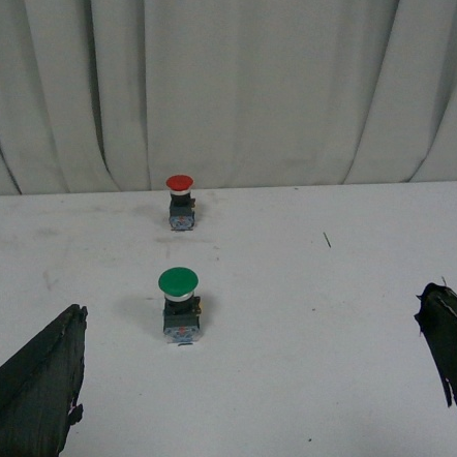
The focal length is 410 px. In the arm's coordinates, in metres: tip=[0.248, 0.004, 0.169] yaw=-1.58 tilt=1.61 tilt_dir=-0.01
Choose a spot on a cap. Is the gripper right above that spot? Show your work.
Cap: at (179, 281)
Spot straight below the gripper: below the image
Offset right in the image ≈ -0.037 m
Offset up in the image ≈ 0.236 m
Image right, in the arm's axes = (cos(yaw), sin(yaw)) = (cos(-1.58), sin(-1.58)) = (-0.009, -1.000)
Image up, in the arm's axes = (-sin(yaw), cos(yaw)) = (1.000, -0.009)
Move = offset right × image right + offset up × image up = -0.037 × (-0.009, -1.000) + 0.236 × (1.000, -0.009) = (0.236, 0.035) m
New position = tip + move = (0.248, 0.004) + (0.236, 0.035) = (0.484, 0.039) m
Distance to move = √(0.236² + 0.035²) = 0.239 m
Lined up (within 0.02 m)? 0.239 ≥ 0.02, so no
